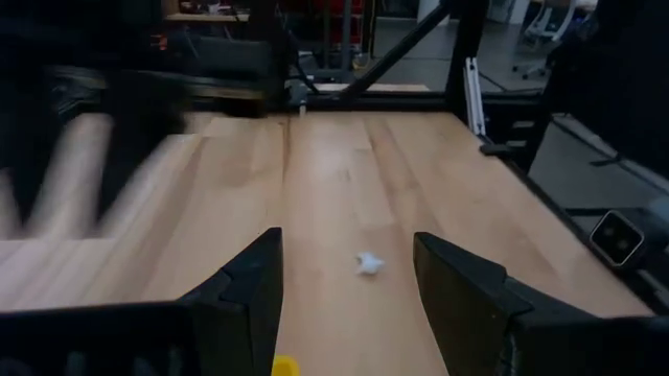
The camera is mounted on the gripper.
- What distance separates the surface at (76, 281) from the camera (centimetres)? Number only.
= 30.5
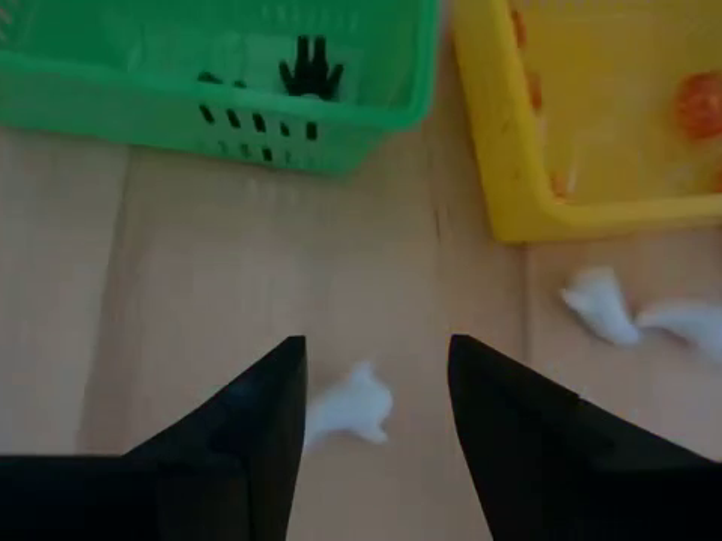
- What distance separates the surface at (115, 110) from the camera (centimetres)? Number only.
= 13.1
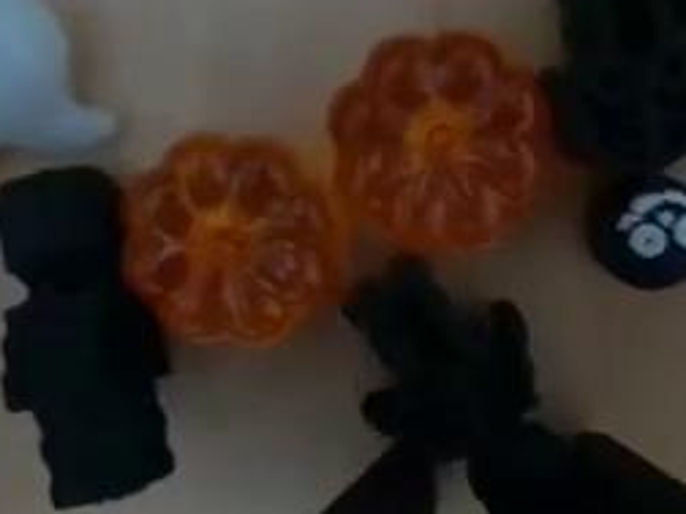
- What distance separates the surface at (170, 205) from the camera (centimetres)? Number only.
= 8.3
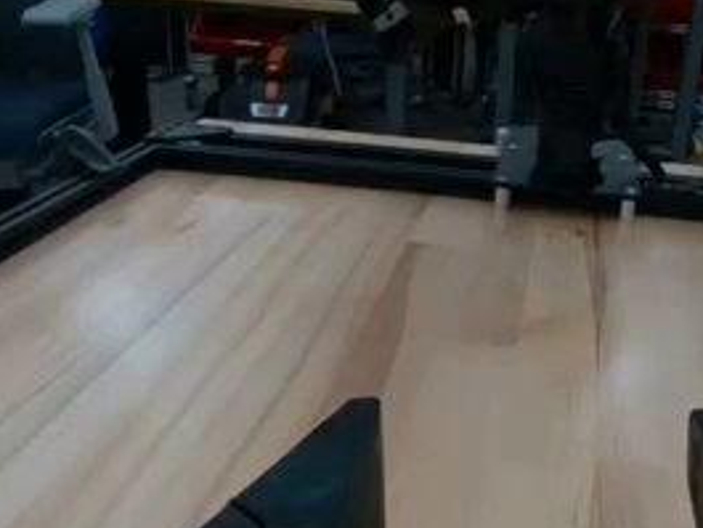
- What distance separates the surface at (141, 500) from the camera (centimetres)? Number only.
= 37.3
